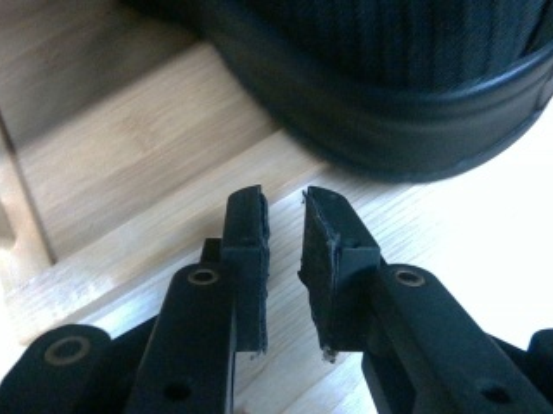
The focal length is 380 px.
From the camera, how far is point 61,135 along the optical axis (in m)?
0.150

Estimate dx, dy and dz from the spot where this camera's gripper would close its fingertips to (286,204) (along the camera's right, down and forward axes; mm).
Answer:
(2, -7, 29)

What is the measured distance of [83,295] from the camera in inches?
4.92

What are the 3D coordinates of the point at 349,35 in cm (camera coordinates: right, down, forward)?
(1.8, -4.2, 9.2)

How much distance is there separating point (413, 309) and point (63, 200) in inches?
5.24

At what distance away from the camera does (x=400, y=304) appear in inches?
2.64

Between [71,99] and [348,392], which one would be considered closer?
[348,392]

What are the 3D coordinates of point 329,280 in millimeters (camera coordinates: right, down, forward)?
(11, 16, 80)

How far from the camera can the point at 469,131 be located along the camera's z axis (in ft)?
0.330

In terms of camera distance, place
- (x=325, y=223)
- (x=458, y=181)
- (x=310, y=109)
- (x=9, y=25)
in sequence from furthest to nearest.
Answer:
(x=9, y=25)
(x=458, y=181)
(x=310, y=109)
(x=325, y=223)

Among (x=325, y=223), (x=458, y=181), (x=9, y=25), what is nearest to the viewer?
(x=325, y=223)

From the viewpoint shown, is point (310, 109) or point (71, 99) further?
point (71, 99)

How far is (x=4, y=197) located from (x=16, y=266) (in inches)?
1.16

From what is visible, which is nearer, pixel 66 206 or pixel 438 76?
pixel 438 76

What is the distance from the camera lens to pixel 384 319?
0.071 metres

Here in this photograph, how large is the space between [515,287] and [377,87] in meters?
0.085

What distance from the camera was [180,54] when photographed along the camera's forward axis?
0.159 m

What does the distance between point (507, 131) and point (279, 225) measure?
0.076 metres

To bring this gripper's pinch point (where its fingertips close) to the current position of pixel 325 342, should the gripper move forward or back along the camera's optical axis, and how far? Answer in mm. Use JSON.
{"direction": "back", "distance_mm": 28}

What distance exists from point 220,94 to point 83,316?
0.330ft

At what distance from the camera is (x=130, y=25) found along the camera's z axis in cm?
16.6

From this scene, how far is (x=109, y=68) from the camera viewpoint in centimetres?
15.9

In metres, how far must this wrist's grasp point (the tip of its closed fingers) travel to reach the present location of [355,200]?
0.040

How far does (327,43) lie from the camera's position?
96 mm

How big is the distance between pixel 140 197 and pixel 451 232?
114mm

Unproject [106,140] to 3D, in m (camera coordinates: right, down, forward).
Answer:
(-0.070, -0.027, 0.148)

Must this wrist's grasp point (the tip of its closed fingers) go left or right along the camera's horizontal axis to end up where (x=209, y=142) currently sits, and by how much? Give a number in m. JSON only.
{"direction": "left", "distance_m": 0.028}
